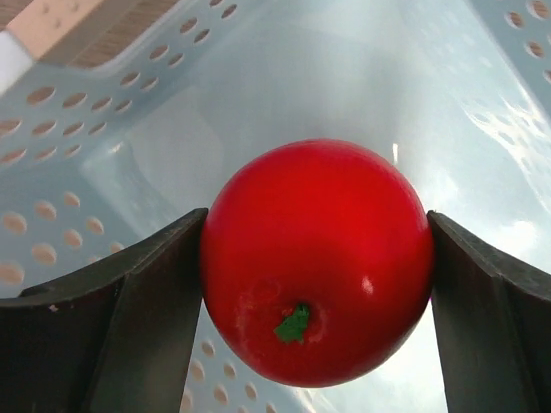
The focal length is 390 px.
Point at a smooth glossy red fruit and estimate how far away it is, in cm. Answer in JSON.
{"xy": [318, 257], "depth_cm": 10.0}
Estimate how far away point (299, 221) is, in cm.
10.2
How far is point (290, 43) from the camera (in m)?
0.18
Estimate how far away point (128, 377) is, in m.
0.08
